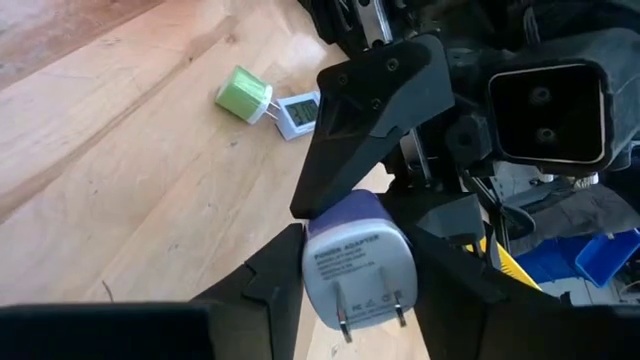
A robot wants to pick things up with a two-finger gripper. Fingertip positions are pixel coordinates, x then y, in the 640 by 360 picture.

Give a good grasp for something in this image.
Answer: [[215, 72], [262, 130]]

